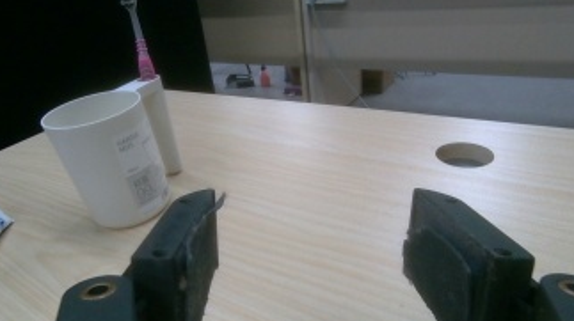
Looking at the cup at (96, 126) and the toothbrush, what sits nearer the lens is the cup.
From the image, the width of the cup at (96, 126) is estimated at 6.9 cm.
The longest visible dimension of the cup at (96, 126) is 11.7 cm.
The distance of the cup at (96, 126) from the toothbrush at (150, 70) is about 10.3 cm.
